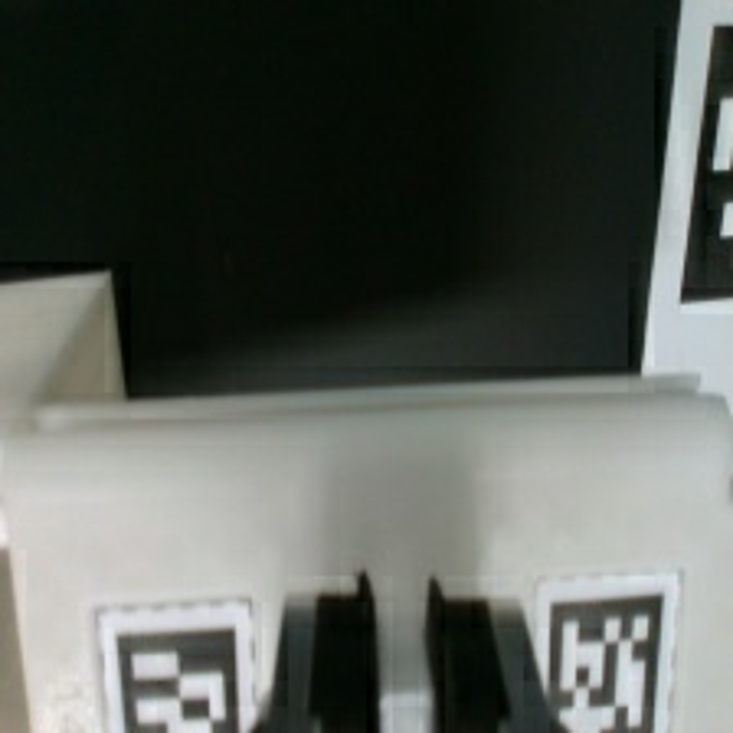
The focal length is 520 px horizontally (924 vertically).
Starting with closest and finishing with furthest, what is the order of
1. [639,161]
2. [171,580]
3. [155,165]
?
[171,580] → [155,165] → [639,161]

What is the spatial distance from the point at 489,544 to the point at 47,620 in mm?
68

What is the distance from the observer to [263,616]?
0.267 ft

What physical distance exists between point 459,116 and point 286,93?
4.8 centimetres

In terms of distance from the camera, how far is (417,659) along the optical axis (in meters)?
0.08

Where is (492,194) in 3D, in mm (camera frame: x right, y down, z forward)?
(35, -27, 150)

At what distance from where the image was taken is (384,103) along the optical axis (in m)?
0.14

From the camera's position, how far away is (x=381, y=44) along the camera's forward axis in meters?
0.14

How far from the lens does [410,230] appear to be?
148mm

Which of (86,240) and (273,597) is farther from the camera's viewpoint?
(86,240)

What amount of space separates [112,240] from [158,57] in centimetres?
2.9

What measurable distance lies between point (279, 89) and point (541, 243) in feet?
0.26

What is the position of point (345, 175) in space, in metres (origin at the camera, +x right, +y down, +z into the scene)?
(-0.007, -0.029, 0.142)

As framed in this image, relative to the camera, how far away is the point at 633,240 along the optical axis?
16.1cm

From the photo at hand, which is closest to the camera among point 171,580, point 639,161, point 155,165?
point 171,580

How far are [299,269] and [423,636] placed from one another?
7.9 centimetres

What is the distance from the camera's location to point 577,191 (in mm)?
154

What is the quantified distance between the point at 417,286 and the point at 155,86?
0.08 meters

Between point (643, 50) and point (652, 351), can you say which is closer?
point (643, 50)

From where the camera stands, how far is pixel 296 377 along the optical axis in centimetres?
15.1

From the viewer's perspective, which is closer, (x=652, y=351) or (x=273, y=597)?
(x=273, y=597)

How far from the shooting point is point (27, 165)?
5.04 inches

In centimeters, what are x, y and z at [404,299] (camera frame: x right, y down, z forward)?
(1.0, -1.0, 15.2)
